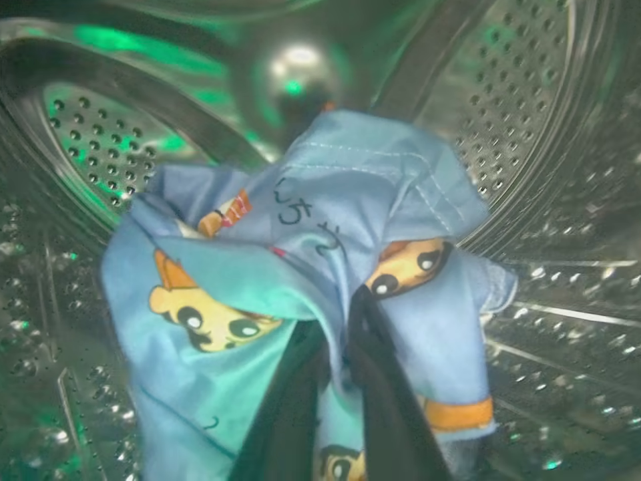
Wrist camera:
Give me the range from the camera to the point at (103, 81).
Roughly 0.267 m.
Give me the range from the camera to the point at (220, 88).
Roughly 0.270 m.
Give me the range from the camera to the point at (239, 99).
Roughly 0.275 m.
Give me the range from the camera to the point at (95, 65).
Roughly 0.259 m.
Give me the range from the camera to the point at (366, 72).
Roughly 0.259 m.
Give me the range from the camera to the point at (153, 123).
Roughly 0.285 m.
